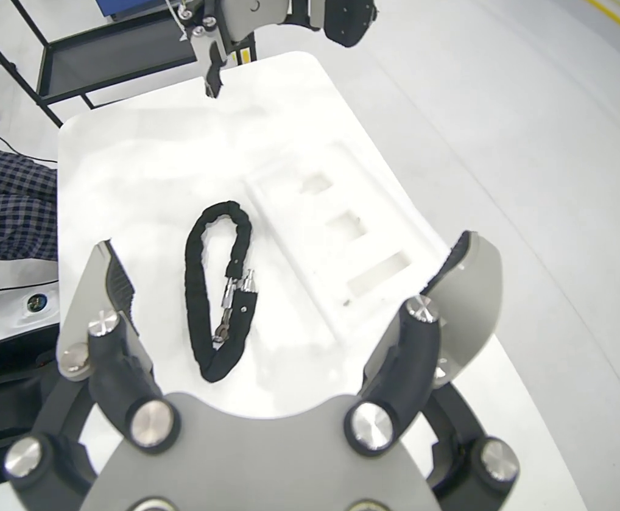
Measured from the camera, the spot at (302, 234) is 448 mm away.
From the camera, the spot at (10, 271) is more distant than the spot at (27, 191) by 367 mm.
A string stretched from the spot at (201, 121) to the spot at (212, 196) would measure 183 mm.
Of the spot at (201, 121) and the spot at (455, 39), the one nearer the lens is the spot at (201, 121).
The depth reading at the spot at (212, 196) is 489 mm.
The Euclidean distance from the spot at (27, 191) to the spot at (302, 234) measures 693 mm.
